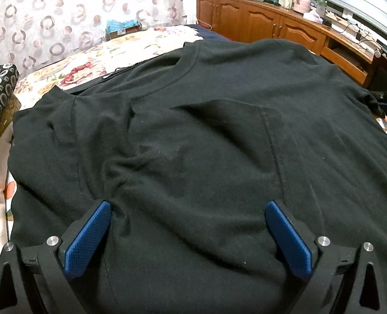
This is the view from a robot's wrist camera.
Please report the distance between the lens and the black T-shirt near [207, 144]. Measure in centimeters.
The range from the camera to the black T-shirt near [207, 144] is 13.9 centimeters.

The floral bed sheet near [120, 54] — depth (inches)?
Looking through the camera, the floral bed sheet near [120, 54] is about 31.3 inches away.

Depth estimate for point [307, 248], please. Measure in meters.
From where the picture was taken, point [307, 248] is about 0.062 meters away.

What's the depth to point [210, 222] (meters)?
The distance from the camera to point [210, 222] is 0.103 meters.

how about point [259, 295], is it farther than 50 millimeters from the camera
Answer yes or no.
Yes.

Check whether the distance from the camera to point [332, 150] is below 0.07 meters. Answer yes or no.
No.

